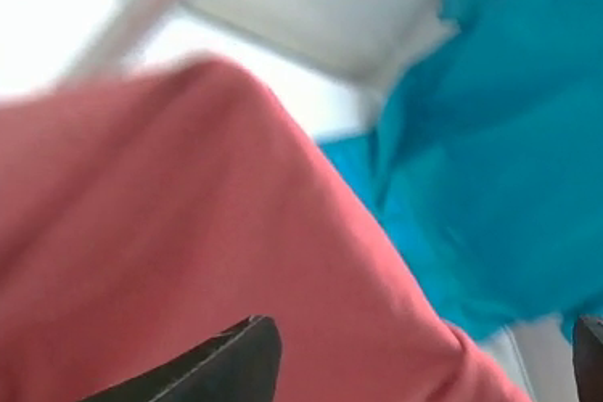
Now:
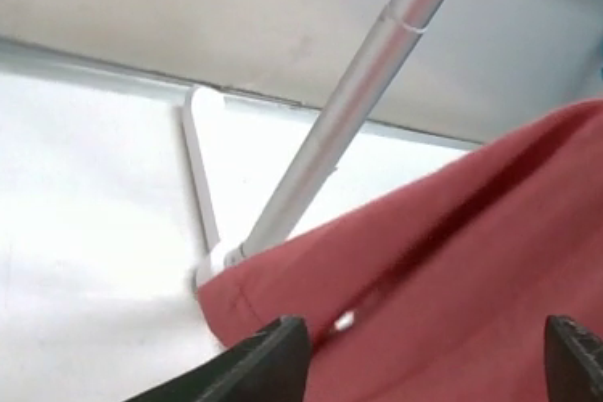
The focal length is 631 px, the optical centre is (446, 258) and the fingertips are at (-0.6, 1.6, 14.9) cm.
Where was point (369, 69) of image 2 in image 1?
out of view
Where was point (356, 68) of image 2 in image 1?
out of view
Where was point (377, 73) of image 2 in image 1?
out of view
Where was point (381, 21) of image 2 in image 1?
out of view
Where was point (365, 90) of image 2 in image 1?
out of view
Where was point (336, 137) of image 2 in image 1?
[148, 19]
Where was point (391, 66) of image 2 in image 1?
out of view
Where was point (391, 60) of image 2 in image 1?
out of view
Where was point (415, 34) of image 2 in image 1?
out of view
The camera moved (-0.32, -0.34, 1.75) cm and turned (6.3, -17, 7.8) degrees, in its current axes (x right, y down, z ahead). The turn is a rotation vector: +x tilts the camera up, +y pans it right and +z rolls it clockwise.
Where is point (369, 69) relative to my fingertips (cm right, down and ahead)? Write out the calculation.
In image 1: out of view, so can't triangulate
Depth by eye: about 32.8 cm
Right of the camera = (x - centre x) * depth / focal length = (369 - 446) * 32.8 / 631 = -4.0 cm
Down from the camera = (y - centre y) * depth / focal length = (69 - 258) * 32.8 / 631 = -9.8 cm
Offset = (right, down, depth) - fingertips = (-4.0, -9.8, 32.8) - (-0.6, 1.6, 14.9) = (-3.4, -11.4, 17.9) cm
Between the fingers? no
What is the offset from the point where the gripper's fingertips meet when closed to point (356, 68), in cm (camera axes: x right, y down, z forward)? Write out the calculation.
In image 1: out of view, so can't triangulate
Depth by eye: about 33.2 cm
Right of the camera = (x - centre x) * depth / focal length = (356 - 446) * 33.2 / 631 = -4.7 cm
Down from the camera = (y - centre y) * depth / focal length = (68 - 258) * 33.2 / 631 = -10.0 cm
Offset = (right, down, depth) - fingertips = (-4.7, -10.0, 33.2) - (-0.6, 1.6, 14.9) = (-4.1, -11.6, 18.3) cm
Between the fingers? no
